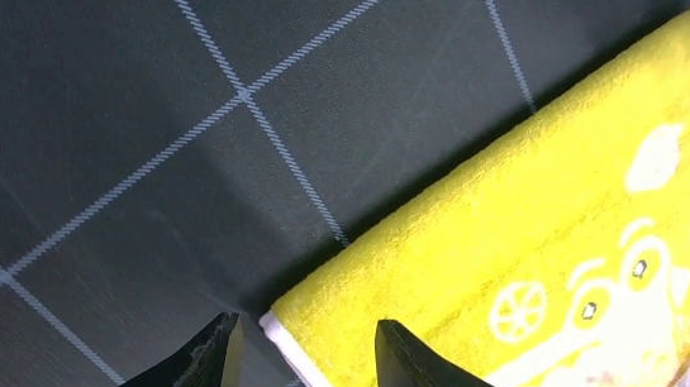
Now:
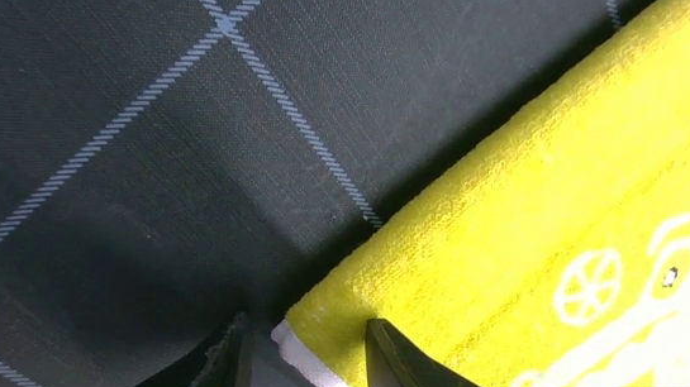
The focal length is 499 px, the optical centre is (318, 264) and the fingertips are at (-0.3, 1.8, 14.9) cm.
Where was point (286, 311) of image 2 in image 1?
[272, 303]
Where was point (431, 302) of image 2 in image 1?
[385, 308]
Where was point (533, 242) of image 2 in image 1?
[467, 268]
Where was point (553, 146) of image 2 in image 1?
[479, 194]
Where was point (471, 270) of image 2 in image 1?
[416, 284]
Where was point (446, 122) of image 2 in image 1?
[401, 172]
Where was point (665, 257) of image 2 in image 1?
[582, 293]
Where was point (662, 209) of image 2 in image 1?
[577, 252]
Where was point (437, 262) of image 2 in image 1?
[389, 274]
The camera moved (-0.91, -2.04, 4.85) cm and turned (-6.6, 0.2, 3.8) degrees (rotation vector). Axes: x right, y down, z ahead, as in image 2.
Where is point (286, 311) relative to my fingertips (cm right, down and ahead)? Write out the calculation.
Same point in image 1: (272, 303)
Lens distortion: small
Without the rotation = (272, 303) rotated by (6.6, -0.2, -3.8) degrees = (271, 248)
Disparity in y = 248 - 311 = -63 px
Pixels from centre = 248 - 264 = -16 px
Depth = (focal length * move down - pixels from centre * move ahead) / disparity = (499 * (-2.04) - (-16) * 4.85) / (-63) = (-1017.96 - (-77.6)) / (-63) = -940.36 / (-63) = 14.9 cm
Right of the camera = (x - centre x) * depth / focal length = (286 - 318) * 14.9 / 499 = -1.0 cm
Down from the camera = (y - centre y) * depth / focal length = (311 - 264) * 14.9 / 499 = 1.4 cm
Offset = (right, down, depth) - fingertips = (-1.0, 1.4, 14.9) - (-0.3, 1.8, 14.9) = (-0.7, -0.4, 0.0) cm
Would the fingertips close on that exact spot? yes
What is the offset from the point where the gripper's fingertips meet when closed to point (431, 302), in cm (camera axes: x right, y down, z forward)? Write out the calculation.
Same point in image 1: (385, 308)
Lens distortion: small
Without the rotation = (385, 308) rotated by (6.6, -0.2, -3.8) degrees = (384, 246)
Disparity in y = 246 - 302 = -56 px
Pixels from centre = 246 - 264 = -18 px
Depth = (focal length * move down - pixels from centre * move ahead) / disparity = (499 * (-2.04) - (-18) * 4.85) / (-56) = (-1017.96 - (-87.3)) / (-56) = -930.66 / (-56) = 16.6 cm
Right of the camera = (x - centre x) * depth / focal length = (431 - 318) * 16.6 / 499 = 3.8 cm
Down from the camera = (y - centre y) * depth / focal length = (302 - 264) * 16.6 / 499 = 1.3 cm
Offset = (right, down, depth) - fingertips = (3.8, 1.3, 16.6) - (-0.3, 1.8, 14.9) = (4.1, -0.5, 1.7) cm
Would the fingertips close on that exact spot? no
